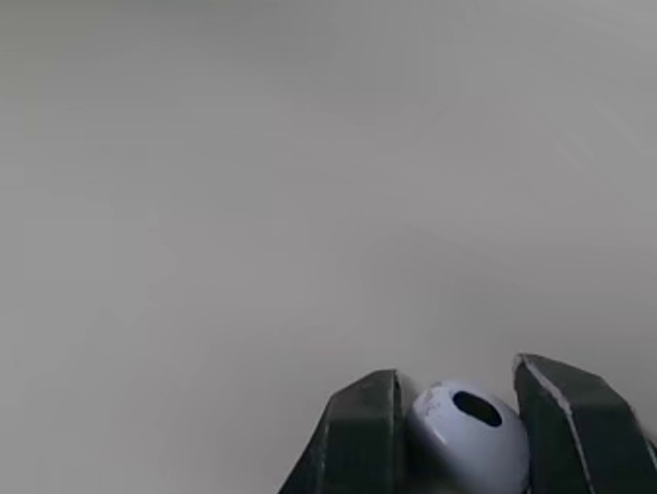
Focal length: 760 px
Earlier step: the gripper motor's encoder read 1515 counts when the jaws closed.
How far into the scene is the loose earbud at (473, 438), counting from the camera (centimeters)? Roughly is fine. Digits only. 8
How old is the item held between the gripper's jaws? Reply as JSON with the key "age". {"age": "cannot tell from the photo"}
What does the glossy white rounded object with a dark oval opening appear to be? An earbud
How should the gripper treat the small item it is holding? Hold it with light, steady pressure so it isn't crushed or dropped.
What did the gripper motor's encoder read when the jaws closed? The encoder read 1515 counts when the jaws closed.
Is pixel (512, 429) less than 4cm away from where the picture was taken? no
